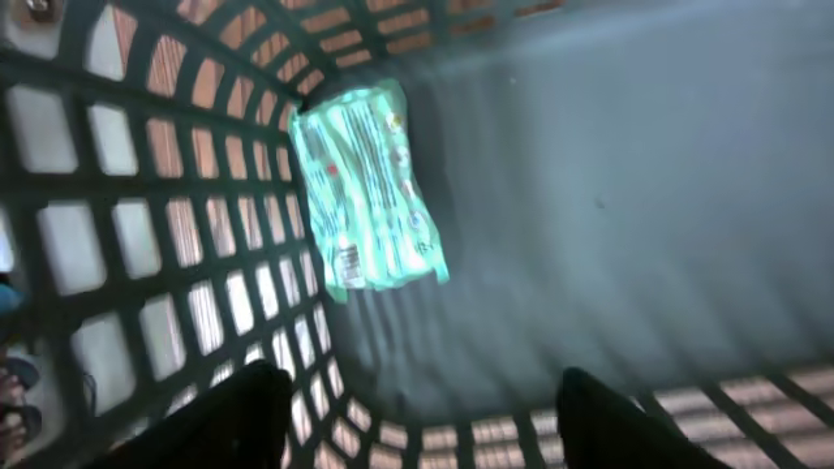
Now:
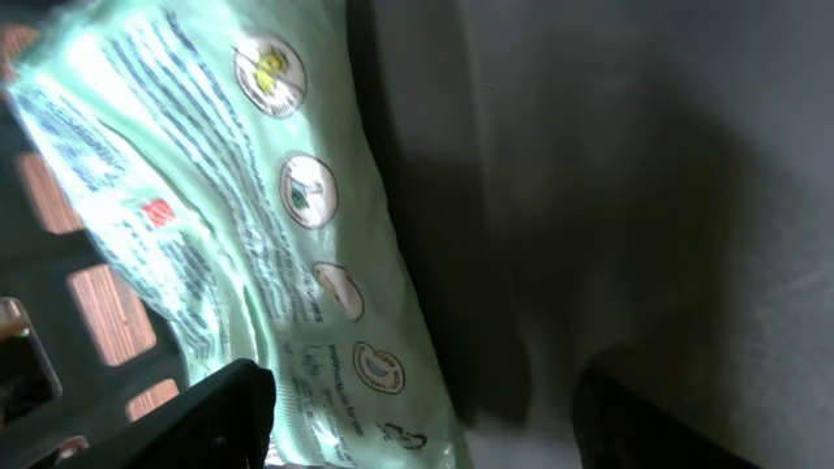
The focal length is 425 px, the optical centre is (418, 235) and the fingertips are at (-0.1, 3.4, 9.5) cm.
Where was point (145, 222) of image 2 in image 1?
[326, 173]
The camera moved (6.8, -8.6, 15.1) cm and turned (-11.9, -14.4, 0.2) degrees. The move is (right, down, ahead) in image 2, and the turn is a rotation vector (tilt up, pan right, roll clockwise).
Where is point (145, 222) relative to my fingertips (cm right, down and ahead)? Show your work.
Match in image 1: (326, 173)
Lens distortion: small
With the camera's turn undone = (326, 173) rotated by (11.9, 14.4, -0.2) degrees = (432, 81)
Parallax in x = 432 - 145 = 287 px
Pixels from centre = 432 - 418 = 14 px
Depth = (focal length * move right - pixels from centre * move ahead) / parallax = (425 * 6.8 - 14 * 15.1) / 287 = (2890 - 211.4) / 287 = 2678.6 / 287 = 9.3 cm
Right of the camera = (x - centre x) * depth / focal length = (145 - 418) * 9.3 / 425 = -6.0 cm
Down from the camera = (y - centre y) * depth / focal length = (222 - 235) * 9.3 / 425 = -0.3 cm
From the fingertips = (right, down, depth) - fingertips = (-6.0, -0.3, 9.3) - (-0.1, 3.4, 9.5) = (-5.9, -3.7, -0.2) cm
Would the fingertips close on that exact spot? no
